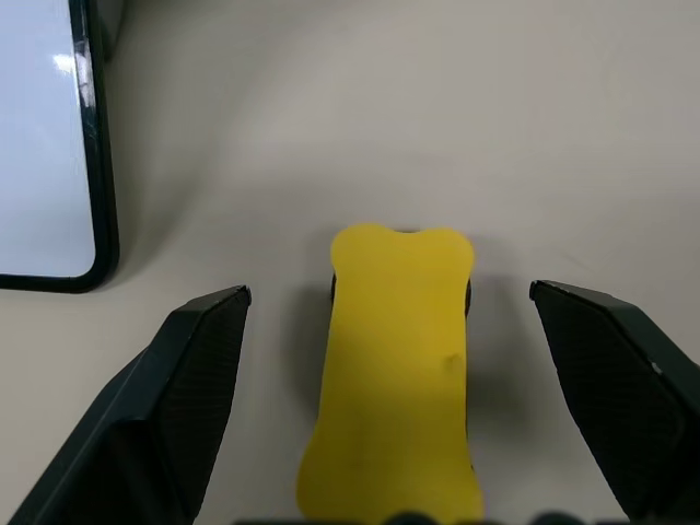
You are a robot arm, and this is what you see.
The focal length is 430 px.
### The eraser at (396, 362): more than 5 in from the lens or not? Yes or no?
no

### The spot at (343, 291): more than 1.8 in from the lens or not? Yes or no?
yes

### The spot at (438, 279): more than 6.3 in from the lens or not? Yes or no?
no

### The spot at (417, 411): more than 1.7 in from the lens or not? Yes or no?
yes

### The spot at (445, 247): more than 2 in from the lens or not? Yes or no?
yes

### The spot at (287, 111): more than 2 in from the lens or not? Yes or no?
yes

